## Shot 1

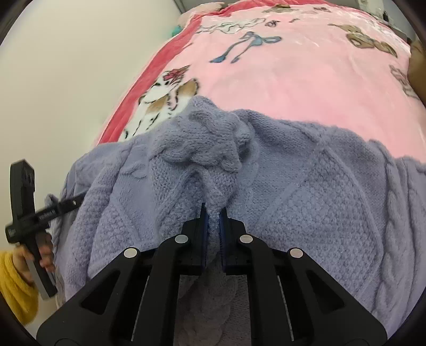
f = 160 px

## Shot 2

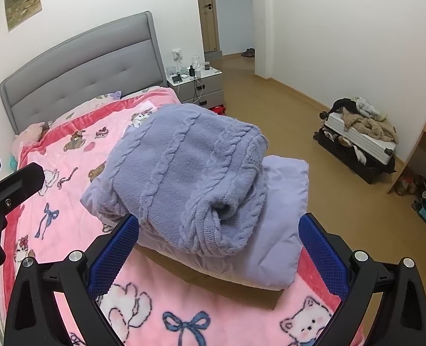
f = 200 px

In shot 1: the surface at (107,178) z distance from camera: 0.149 metres.
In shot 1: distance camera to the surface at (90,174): 0.201 metres.
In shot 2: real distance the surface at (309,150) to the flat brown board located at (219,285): 1.297 metres.
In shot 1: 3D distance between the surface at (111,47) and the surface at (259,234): 0.964 metres.
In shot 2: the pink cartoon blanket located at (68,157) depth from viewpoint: 0.927 metres.
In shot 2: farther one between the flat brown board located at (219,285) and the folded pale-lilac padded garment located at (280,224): The flat brown board.
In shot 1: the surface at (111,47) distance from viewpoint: 0.542 metres.
